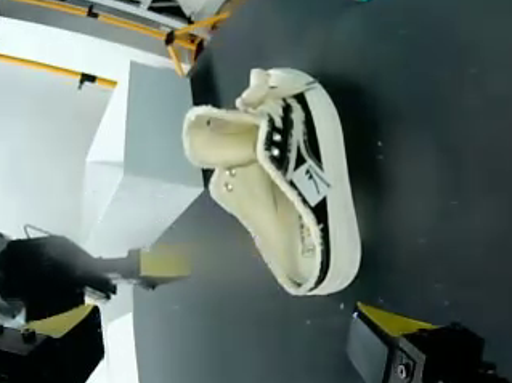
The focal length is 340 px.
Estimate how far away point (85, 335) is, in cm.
9.5
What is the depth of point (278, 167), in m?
0.282
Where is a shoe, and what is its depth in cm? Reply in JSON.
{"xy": [275, 153], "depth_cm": 28.8}
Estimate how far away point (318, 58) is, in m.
0.380
